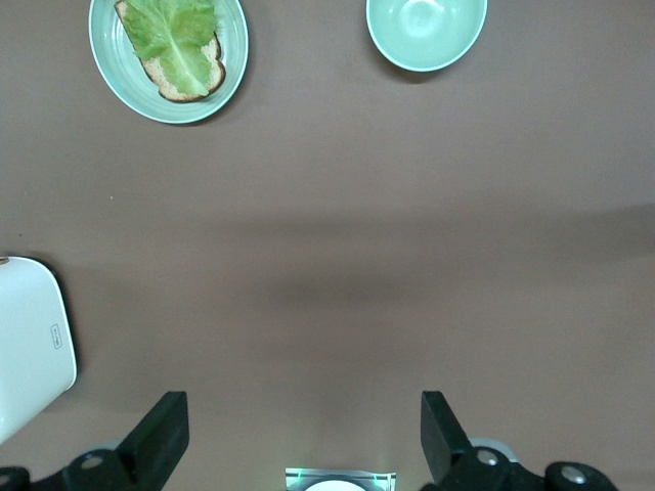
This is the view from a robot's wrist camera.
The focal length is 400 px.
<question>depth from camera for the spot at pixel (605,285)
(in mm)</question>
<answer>580 mm</answer>
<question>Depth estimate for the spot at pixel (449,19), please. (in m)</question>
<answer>0.478 m</answer>
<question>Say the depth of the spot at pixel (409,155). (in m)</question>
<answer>0.540 m</answer>
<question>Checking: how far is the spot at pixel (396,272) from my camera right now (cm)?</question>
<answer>58.7 cm</answer>
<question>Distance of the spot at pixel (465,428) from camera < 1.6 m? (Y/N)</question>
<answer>Y</answer>
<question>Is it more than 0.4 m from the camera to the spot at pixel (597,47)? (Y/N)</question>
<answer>Y</answer>
